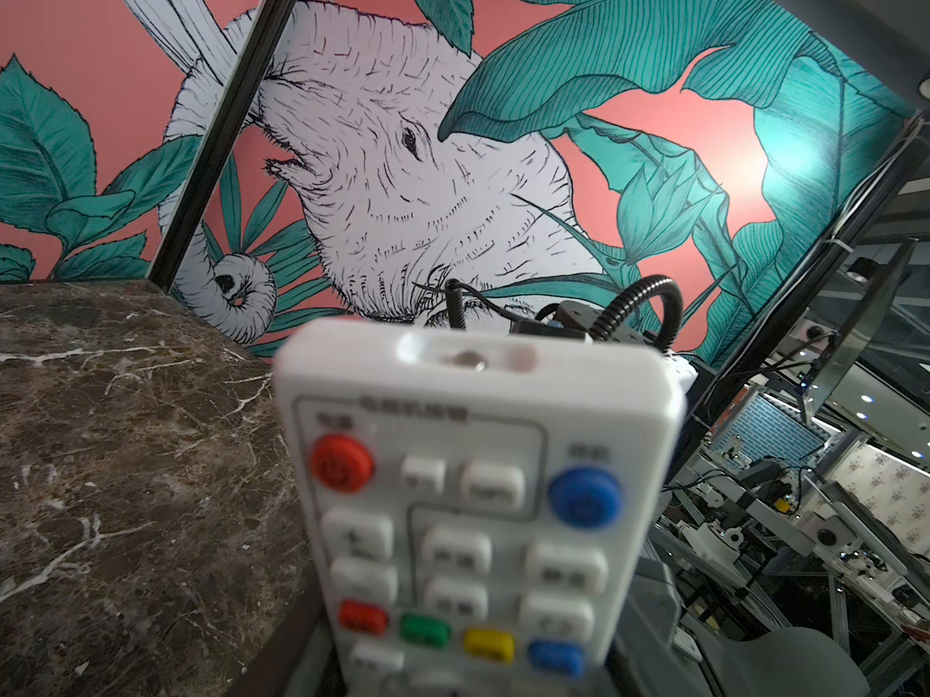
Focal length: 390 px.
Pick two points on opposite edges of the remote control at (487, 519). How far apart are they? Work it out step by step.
Actual span ~ 4.6 cm
Endpoints: (303, 504), (644, 533)
Span in pixels = sqrt((644 - 303)**2 + (533 - 504)**2) = 342 px
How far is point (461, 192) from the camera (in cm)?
72.0
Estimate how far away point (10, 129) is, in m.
0.488
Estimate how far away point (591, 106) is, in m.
0.665
